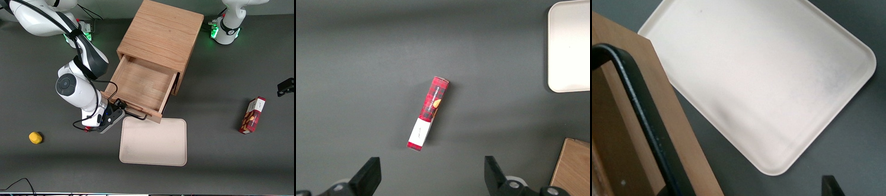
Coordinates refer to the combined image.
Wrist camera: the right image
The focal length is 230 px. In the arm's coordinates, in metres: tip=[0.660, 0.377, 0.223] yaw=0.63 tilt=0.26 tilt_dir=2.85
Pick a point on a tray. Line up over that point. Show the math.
Tray: at (758, 65)
Going straight down, the gripper lands at: (784, 142)
Gap right in the image ≈ -0.041 m
Gap up in the image ≈ 0.137 m
Image right, in the arm's axes = (cos(yaw), sin(yaw)) = (cos(0.63), sin(0.63)) = (0.808, 0.589)
Image up, in the arm's axes = (-sin(yaw), cos(yaw)) = (-0.589, 0.808)
Move = gap right × image right + gap up × image up = -0.041 × (0.808, 0.589) + 0.137 × (-0.589, 0.808) = (-0.114, 0.087) m
Goal = tip + move = (0.660, 0.377) + (-0.114, 0.087) = (0.546, 0.464) m
Length of the move = √((-0.114)² + 0.087²) = 0.143 m
Already lined up (within 0.02 m)? 0.143 ≥ 0.02, so no
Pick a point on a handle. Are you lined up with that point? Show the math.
Handle: at (651, 137)
Going straight down, the gripper lands at: (784, 142)
Gap right in the image ≈ -0.043 m
Gap up in the image ≈ 0.033 m
Image right, in the arm's axes = (cos(yaw), sin(yaw)) = (cos(0.63), sin(0.63)) = (0.808, 0.589)
Image up, in the arm's axes = (-sin(yaw), cos(yaw)) = (-0.589, 0.808)
Move = gap right × image right + gap up × image up = -0.043 × (0.808, 0.589) + 0.033 × (-0.589, 0.808) = (-0.054, 0.001) m
Goal = tip + move = (0.660, 0.377) + (-0.054, 0.001) = (0.606, 0.378) m
Length of the move = √((-0.054)² + 0.001²) = 0.054 m
Lined up (within 0.02 m)? 0.054 ≥ 0.02, so no
